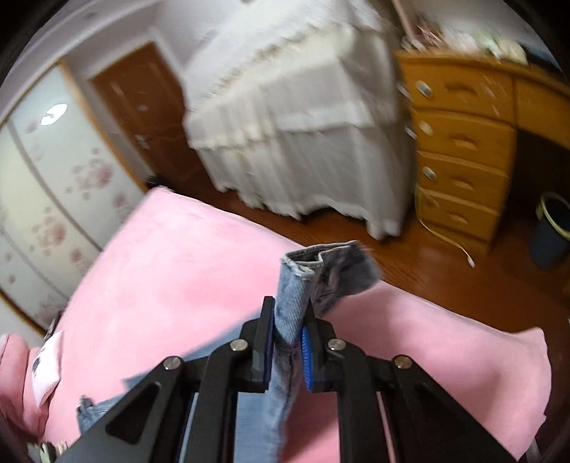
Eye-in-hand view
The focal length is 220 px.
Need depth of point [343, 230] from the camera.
1021 mm
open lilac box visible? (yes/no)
No
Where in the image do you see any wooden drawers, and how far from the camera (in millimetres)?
[461, 142], 455 mm
